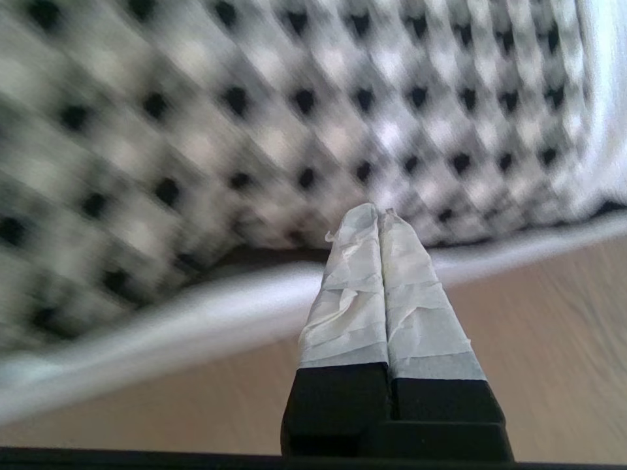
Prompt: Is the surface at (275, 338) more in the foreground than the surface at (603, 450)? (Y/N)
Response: Y

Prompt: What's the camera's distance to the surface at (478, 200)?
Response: The depth is 6.8 inches.

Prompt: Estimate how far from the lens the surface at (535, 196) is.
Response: 7.3 inches or so.

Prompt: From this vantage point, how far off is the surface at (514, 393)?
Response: I'd estimate 14.2 inches.

